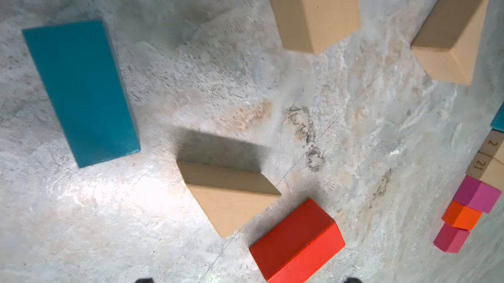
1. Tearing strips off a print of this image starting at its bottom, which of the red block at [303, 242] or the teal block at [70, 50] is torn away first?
the red block
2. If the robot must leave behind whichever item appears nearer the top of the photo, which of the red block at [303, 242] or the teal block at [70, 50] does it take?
the red block
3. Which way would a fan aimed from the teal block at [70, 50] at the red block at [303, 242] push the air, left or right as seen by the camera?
right
